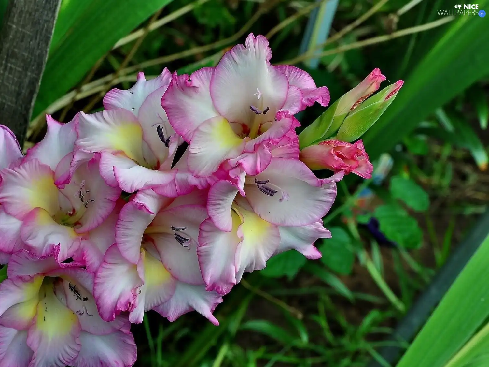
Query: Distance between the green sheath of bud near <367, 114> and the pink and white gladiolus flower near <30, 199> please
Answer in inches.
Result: 7.3
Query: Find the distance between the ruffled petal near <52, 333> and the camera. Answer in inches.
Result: 14.7
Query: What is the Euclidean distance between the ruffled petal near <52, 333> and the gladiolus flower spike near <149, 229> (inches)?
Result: 3.1
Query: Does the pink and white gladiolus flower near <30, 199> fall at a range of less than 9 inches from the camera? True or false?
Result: false
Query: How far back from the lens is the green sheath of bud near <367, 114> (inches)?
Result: 13.6
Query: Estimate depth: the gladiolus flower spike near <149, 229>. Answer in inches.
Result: 14.8
